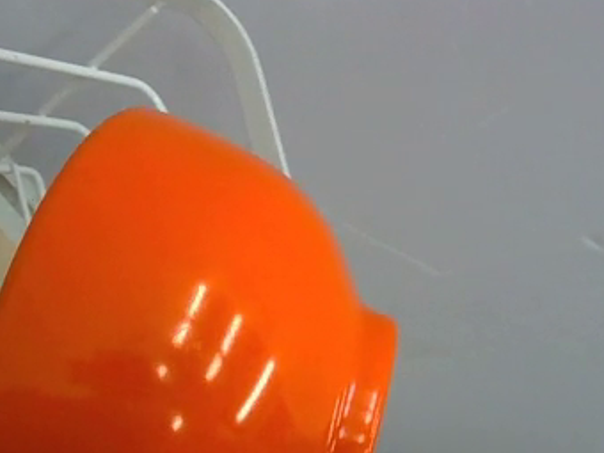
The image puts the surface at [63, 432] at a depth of 10.2 cm.
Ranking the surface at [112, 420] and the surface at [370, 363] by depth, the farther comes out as the surface at [370, 363].
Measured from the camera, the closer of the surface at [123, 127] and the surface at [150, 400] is the surface at [150, 400].
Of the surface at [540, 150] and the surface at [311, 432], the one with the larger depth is the surface at [540, 150].
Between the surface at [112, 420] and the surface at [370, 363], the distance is 4.7 cm.
